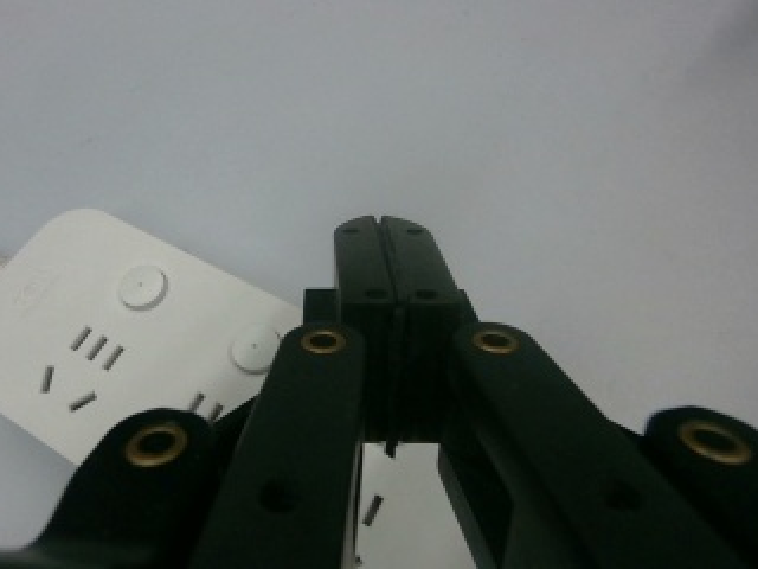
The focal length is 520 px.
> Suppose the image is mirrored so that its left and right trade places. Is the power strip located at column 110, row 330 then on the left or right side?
right
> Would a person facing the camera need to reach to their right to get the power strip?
yes
